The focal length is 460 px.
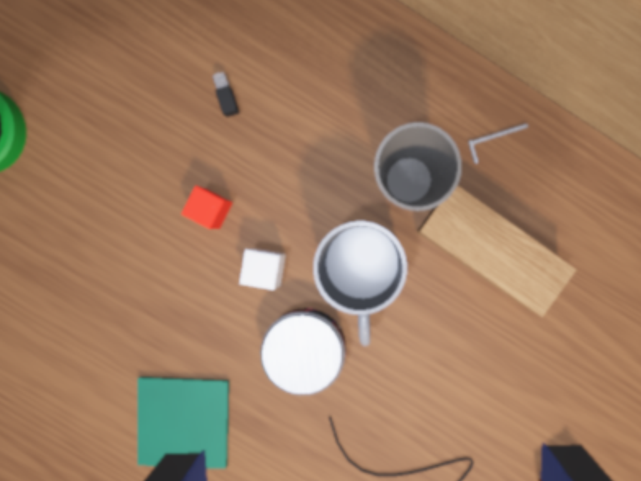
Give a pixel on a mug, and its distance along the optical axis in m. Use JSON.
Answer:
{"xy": [360, 270], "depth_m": 0.476}

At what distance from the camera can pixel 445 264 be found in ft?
1.538

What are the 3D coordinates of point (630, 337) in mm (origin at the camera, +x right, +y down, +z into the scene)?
(331, 104, 446)

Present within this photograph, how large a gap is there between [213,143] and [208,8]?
13.6 centimetres

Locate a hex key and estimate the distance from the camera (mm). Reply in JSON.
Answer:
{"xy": [493, 136], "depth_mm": 458}

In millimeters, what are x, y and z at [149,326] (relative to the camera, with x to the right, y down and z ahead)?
(-179, 94, 507)

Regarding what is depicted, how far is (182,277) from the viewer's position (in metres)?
0.502

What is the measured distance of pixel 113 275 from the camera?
0.510 meters

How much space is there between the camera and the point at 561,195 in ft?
1.490

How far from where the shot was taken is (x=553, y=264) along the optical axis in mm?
415

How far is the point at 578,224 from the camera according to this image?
45.2cm

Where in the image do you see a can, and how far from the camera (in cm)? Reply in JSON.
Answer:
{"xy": [303, 352], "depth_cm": 45.2}

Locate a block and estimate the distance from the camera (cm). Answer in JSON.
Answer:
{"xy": [262, 269], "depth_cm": 45.7}

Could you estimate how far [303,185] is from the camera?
19.12 inches

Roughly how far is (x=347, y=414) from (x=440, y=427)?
102mm

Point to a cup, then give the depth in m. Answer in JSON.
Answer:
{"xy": [417, 166], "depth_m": 0.467}

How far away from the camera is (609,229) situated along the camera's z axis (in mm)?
448
